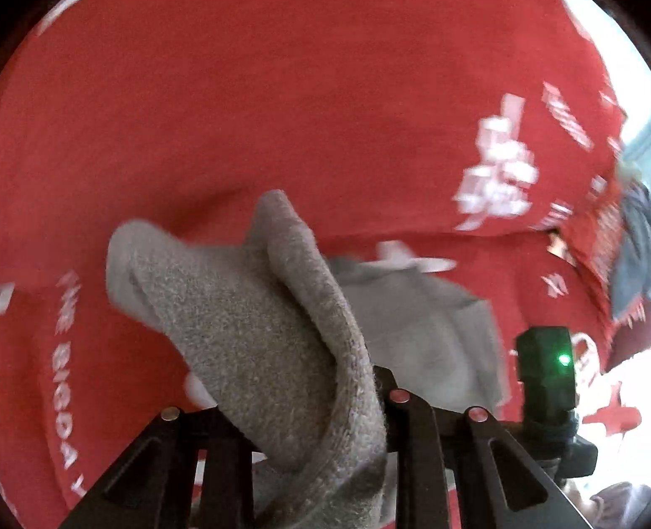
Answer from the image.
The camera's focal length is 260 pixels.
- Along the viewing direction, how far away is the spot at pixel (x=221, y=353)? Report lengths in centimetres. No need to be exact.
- Roughly 8 cm from the viewpoint.
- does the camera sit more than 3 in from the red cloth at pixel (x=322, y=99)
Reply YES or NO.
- YES
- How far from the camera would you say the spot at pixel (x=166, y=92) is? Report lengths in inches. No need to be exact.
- I'd say 4 in.
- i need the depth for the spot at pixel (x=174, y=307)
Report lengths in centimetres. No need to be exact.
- I'd say 8 cm.
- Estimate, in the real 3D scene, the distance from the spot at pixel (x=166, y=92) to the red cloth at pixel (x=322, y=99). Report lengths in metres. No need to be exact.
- Roughly 0.10 m.
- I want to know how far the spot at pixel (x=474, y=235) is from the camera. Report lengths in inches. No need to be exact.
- The spot at pixel (x=474, y=235) sits about 15 in away.
